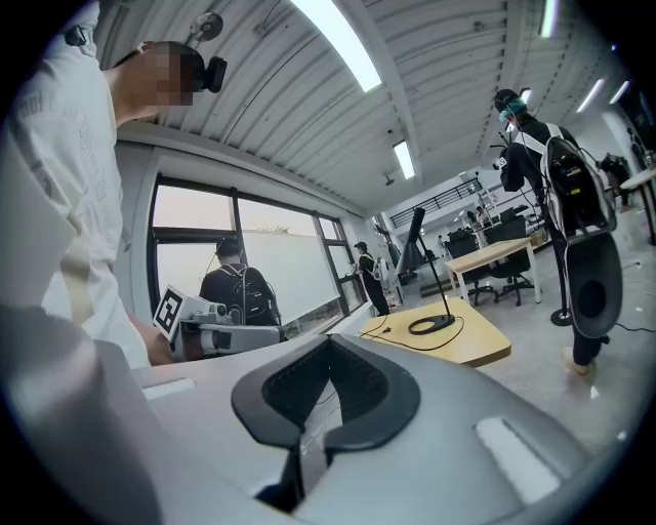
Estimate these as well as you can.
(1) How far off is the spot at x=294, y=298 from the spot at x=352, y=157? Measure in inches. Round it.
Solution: It comes to 95in.
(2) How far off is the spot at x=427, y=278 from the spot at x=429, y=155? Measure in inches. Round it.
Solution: It comes to 123in.
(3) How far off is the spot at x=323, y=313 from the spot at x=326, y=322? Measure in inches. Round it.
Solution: It comes to 7in.
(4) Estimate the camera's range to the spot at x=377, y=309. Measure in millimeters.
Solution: Estimated at 2866mm.
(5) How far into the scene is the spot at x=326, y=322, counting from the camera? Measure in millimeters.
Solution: I'd estimate 2451mm.
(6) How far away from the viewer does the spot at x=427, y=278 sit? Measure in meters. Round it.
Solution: Roughly 3.94m.
